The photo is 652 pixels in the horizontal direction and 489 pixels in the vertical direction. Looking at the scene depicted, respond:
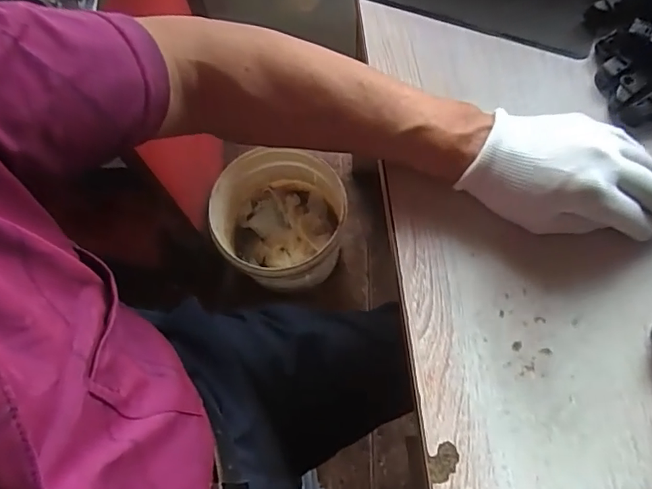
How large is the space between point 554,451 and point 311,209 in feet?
2.905

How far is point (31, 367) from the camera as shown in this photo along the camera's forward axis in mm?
246

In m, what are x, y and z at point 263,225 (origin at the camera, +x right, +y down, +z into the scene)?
(-0.138, -0.041, 1.135)

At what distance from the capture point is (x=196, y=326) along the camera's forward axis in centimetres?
49.1

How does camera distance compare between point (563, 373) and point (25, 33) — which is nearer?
point (25, 33)

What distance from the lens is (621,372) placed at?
36.7cm

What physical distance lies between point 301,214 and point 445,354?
80.5 centimetres

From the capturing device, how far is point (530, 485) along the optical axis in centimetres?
34.8

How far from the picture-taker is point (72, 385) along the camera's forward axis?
0.896 ft

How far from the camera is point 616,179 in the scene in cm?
35.8

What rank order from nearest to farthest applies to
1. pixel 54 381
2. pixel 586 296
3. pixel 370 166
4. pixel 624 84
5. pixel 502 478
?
pixel 54 381 → pixel 502 478 → pixel 586 296 → pixel 624 84 → pixel 370 166

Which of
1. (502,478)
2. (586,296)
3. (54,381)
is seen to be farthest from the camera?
(586,296)

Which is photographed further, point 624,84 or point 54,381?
point 624,84

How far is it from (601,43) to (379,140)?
0.761ft

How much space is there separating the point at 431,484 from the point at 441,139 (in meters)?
0.241

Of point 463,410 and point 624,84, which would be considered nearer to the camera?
point 463,410

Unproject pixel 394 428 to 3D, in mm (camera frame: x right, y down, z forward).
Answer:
(144, 383, 1077)

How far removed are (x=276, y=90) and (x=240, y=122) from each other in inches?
1.43

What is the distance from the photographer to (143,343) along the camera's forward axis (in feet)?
1.309

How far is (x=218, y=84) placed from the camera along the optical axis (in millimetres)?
354

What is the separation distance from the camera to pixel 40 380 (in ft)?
0.811

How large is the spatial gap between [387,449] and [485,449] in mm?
747

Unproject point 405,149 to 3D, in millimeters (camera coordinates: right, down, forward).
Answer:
(59, -71, 387)
